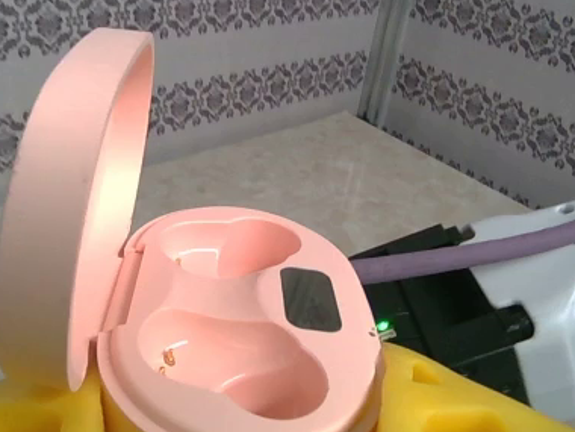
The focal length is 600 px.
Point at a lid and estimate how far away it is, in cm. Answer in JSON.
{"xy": [68, 209], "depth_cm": 6.2}
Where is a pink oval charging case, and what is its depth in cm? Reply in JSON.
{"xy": [223, 320], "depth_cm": 8.3}
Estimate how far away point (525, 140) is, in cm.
86.9
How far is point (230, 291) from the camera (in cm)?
8.9
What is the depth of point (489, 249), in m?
0.21
